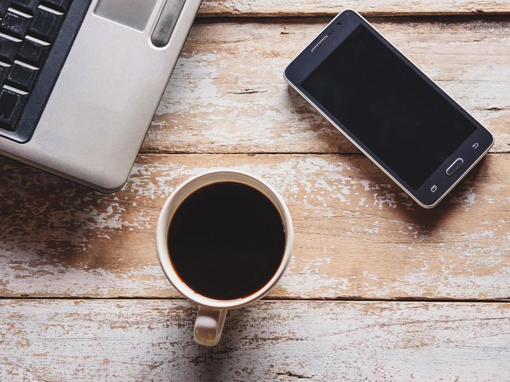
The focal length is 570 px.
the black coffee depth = 36 cm
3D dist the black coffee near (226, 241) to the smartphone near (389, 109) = 14 cm
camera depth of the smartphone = 40 cm
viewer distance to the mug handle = 33 cm
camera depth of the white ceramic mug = 33 cm
